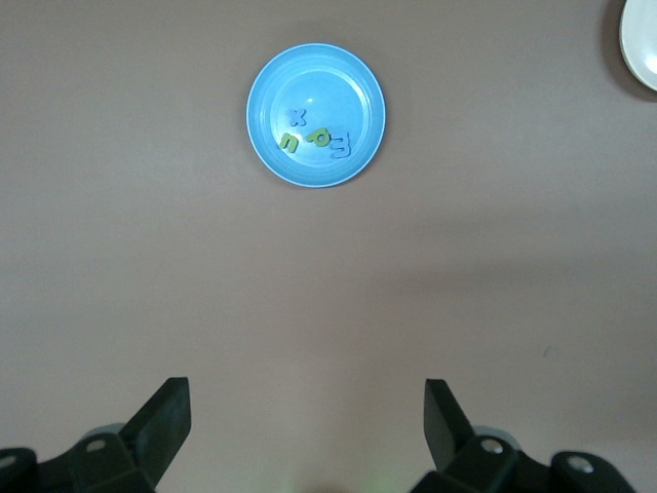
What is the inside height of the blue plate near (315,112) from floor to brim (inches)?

0.7 in

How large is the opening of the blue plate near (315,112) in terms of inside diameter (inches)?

7.3 in

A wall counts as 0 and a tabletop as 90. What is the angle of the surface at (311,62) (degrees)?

69 degrees

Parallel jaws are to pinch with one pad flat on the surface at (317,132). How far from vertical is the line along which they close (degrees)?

2 degrees

